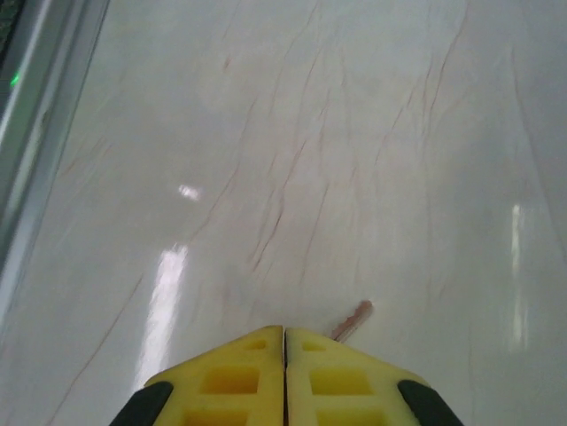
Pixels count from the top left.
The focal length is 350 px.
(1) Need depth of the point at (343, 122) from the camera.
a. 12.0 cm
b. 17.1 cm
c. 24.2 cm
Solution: a.
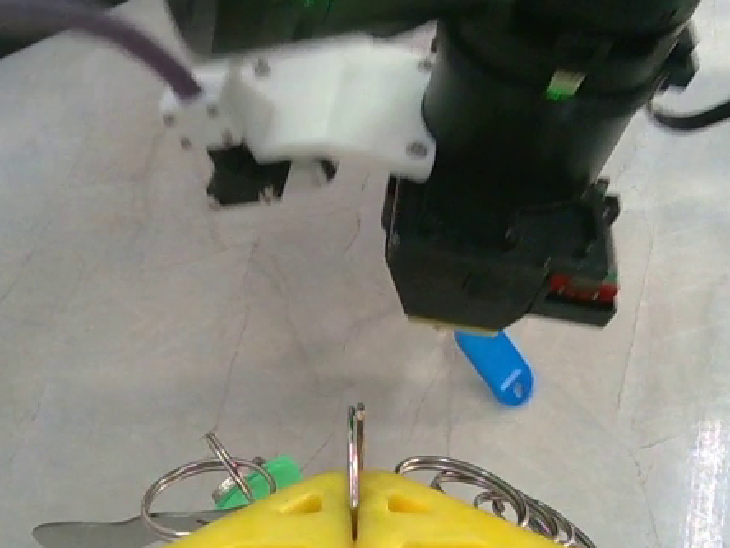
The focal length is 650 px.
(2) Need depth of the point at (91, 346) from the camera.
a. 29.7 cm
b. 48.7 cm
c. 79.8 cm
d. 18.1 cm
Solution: a.
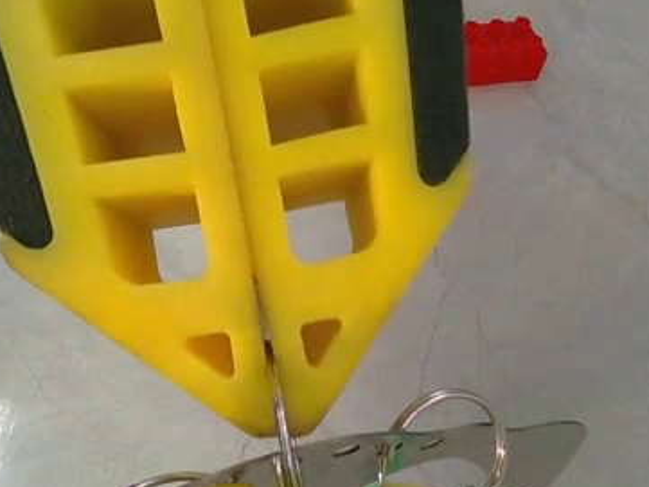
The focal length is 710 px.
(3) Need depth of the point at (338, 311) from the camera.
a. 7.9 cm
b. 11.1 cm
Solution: a.
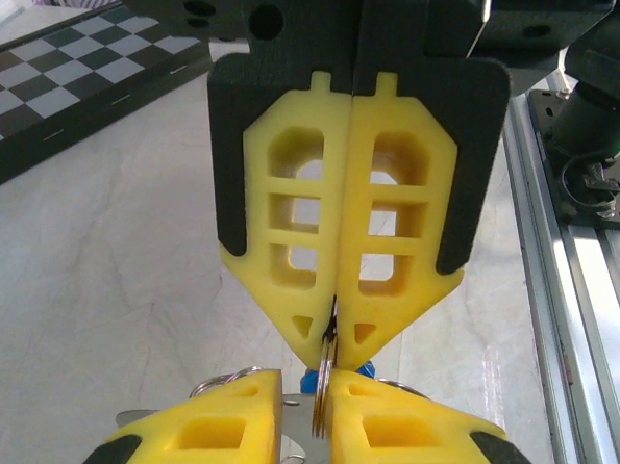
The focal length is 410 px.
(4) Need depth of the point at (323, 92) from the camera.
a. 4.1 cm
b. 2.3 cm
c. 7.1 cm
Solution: c.
